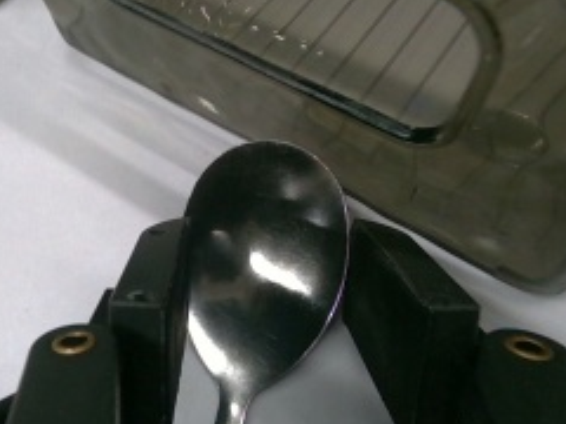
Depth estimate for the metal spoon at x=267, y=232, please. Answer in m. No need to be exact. about 0.09 m
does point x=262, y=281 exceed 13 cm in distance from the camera no
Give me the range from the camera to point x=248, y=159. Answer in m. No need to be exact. about 0.09 m
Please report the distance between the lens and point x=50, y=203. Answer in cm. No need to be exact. about 12 cm
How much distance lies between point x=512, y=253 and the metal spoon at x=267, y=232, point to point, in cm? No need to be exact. about 5 cm
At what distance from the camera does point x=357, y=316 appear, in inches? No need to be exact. about 4 in
